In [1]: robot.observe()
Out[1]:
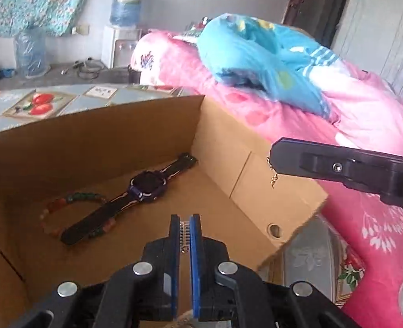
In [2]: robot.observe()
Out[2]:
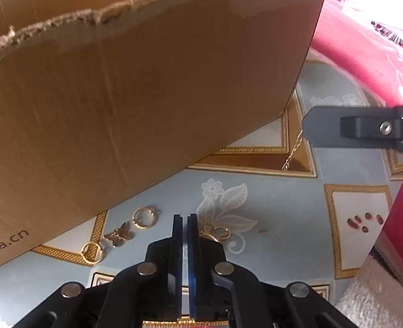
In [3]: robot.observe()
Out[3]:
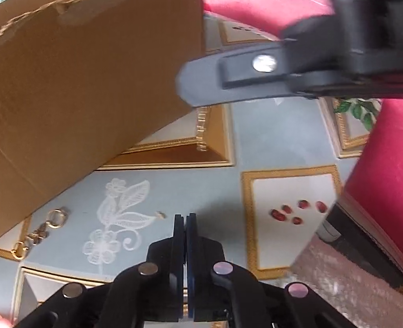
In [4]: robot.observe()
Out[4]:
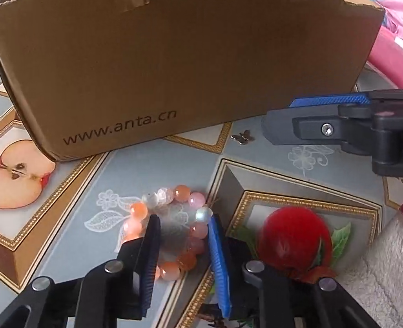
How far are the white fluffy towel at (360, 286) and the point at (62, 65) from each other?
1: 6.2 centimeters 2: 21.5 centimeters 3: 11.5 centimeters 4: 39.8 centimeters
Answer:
2
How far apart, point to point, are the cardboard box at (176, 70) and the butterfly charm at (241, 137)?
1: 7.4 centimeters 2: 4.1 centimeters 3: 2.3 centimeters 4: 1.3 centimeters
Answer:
1
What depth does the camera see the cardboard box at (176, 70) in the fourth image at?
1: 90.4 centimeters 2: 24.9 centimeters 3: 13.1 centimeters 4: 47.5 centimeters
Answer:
3
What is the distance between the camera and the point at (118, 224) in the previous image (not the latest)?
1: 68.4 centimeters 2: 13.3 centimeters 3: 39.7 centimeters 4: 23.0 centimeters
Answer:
2
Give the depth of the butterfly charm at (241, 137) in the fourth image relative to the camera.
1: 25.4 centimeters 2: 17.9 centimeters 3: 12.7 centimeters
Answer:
2
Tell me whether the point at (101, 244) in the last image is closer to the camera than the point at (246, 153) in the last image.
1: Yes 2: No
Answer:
1
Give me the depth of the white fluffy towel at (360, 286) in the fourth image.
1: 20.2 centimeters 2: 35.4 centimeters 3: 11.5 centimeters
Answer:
3
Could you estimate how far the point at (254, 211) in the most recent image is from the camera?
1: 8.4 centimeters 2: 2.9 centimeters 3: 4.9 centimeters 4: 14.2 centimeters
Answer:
4
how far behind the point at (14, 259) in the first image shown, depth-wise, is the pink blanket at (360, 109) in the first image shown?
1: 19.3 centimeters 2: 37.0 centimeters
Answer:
2
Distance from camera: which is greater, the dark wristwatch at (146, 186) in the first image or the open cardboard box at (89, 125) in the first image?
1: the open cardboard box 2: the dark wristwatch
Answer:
2
